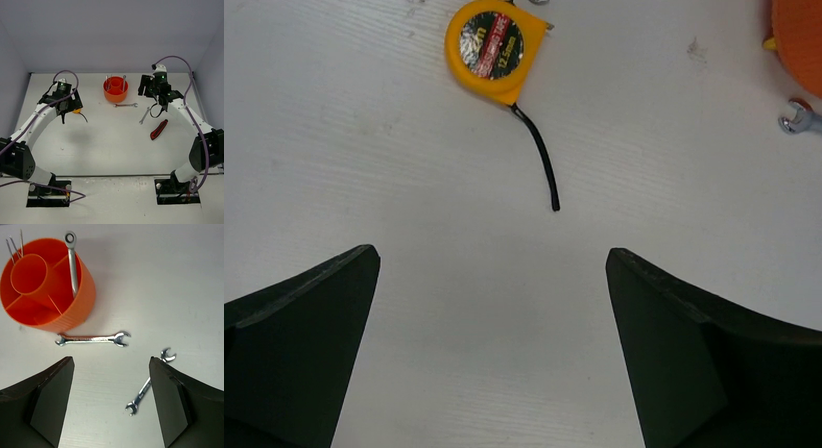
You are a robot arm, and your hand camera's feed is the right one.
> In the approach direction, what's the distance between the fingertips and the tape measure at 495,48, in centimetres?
15.1 centimetres.
